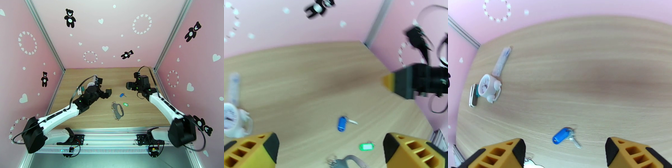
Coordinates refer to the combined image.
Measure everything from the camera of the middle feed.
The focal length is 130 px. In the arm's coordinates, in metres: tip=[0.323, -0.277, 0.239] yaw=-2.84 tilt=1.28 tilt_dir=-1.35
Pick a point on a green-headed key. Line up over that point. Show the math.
Green-headed key: at (366, 147)
Going straight down, the gripper lands at: (306, 164)
Gap right in the image ≈ 0.164 m
Gap up in the image ≈ 0.055 m
Image right, in the arm's axes = (cos(yaw), sin(yaw)) = (cos(-2.84), sin(-2.84)) = (-0.955, -0.297)
Image up, in the arm's axes = (-sin(yaw), cos(yaw)) = (0.297, -0.955)
Move = gap right · image right + gap up · image up = 0.164 · (-0.955, -0.297) + 0.055 · (0.297, -0.955) = (-0.140, -0.101) m
New position = tip + move = (0.323, -0.277) + (-0.140, -0.101) = (0.183, -0.378) m
Length of the move = √((-0.140)² + (-0.101)²) = 0.173 m
Lined up before moving (within 0.02 m)? 0.173 ≥ 0.02, so no
